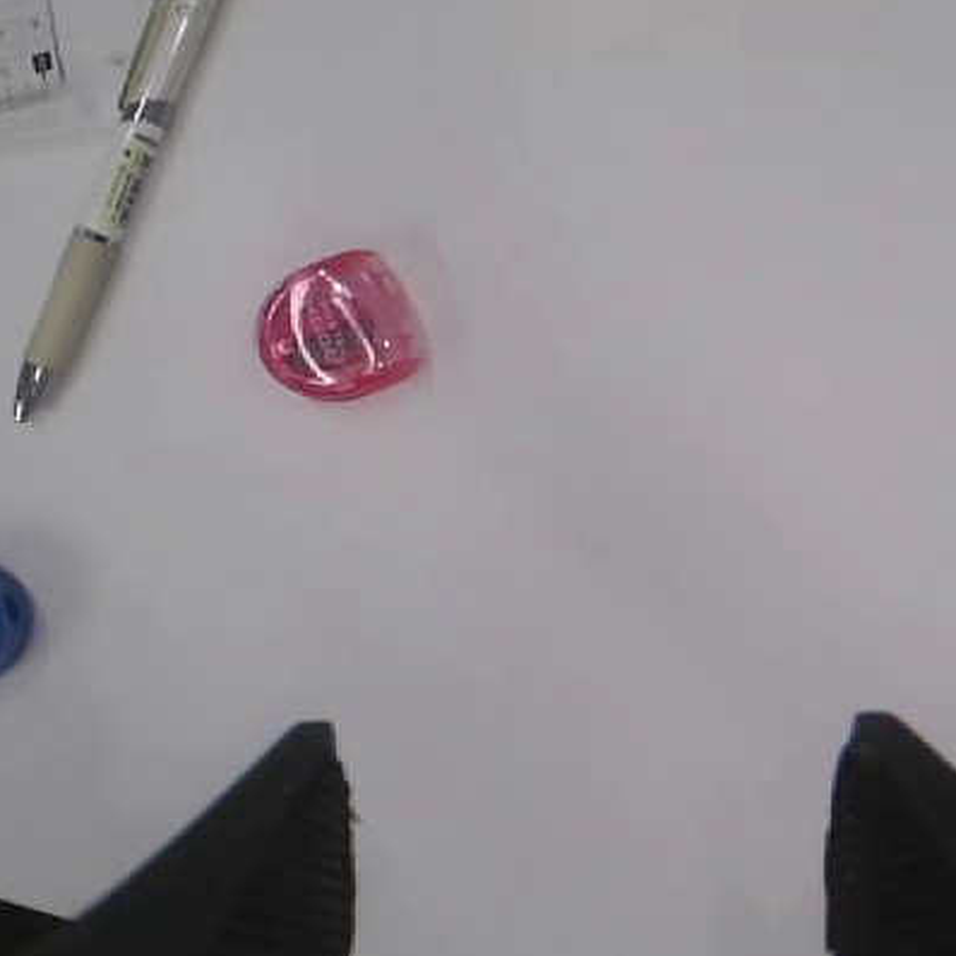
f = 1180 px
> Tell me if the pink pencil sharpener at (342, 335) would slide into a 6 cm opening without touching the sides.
yes
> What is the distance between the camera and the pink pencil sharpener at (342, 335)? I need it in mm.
316 mm
